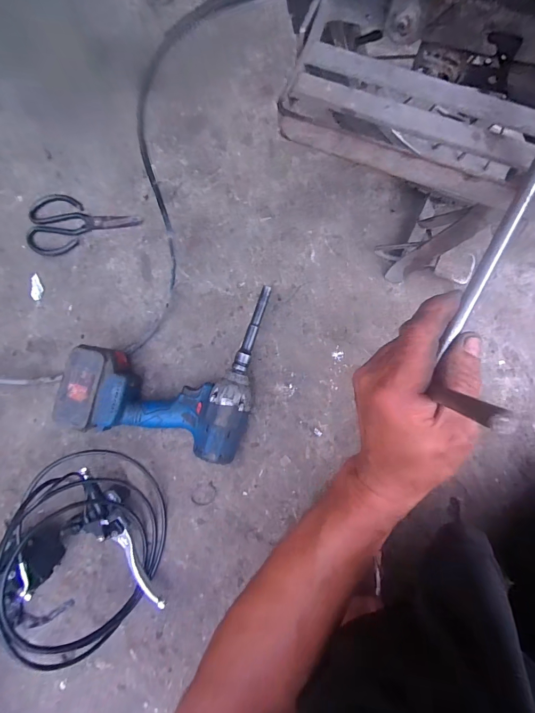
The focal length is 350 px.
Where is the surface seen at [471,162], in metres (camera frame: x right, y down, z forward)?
(0.281, -0.267, 0.482)

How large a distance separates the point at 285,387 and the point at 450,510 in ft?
0.951

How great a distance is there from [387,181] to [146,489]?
0.586 m

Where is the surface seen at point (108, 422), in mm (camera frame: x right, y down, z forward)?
(-214, 88, 471)

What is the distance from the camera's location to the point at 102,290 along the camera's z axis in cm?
57.2

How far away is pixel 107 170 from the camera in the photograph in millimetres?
600

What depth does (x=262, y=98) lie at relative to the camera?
614mm

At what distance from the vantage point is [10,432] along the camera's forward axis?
0.563 meters

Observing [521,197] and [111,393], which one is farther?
[111,393]

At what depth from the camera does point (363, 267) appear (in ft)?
1.801

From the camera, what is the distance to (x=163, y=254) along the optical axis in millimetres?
569

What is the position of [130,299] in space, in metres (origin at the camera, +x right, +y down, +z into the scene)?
(-0.221, -0.092, 0.566)

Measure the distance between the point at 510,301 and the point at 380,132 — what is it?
320 mm

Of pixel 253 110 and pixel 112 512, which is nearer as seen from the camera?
pixel 112 512

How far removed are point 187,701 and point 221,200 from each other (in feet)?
1.989

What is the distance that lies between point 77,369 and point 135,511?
22.0 cm

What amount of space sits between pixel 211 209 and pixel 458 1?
405 millimetres

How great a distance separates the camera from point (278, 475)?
0.512 meters

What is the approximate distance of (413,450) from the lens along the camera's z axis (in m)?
0.203

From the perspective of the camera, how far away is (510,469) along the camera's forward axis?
19.88 inches

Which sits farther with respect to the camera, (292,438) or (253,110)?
(253,110)

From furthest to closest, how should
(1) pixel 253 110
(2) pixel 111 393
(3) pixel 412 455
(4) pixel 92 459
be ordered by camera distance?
(1) pixel 253 110 → (4) pixel 92 459 → (2) pixel 111 393 → (3) pixel 412 455

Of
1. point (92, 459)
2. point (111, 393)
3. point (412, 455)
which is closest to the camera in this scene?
point (412, 455)
